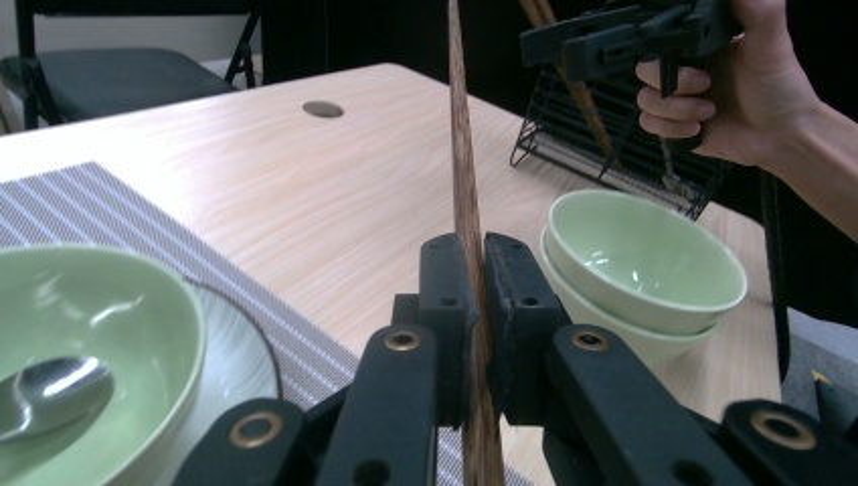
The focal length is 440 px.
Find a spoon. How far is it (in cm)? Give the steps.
Position in the image: (57, 389)
Opposite edges: (40, 362), (62, 426)
Size in the image = sqrt((62 - 40)**2 + (426 - 362)**2) = 68 px
Actual size ~ 2.9 cm
Depth = focal length * actual size / size in the image = 440 * 2.9 / 68 = 18.8 cm
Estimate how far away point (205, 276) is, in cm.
28.7
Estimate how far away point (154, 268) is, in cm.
18.7
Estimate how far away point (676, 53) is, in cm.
26.7
